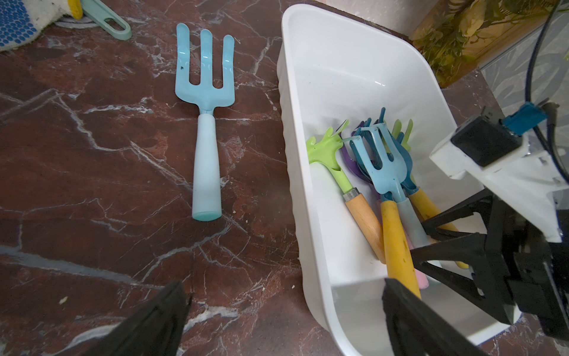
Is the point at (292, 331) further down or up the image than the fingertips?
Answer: down
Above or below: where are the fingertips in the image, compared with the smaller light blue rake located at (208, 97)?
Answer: below
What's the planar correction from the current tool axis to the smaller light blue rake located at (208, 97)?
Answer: 85 millimeters left, 61 millimeters up
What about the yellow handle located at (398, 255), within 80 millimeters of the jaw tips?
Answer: nope
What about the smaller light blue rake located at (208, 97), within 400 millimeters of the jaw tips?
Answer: yep
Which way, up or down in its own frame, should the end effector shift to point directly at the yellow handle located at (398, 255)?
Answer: down
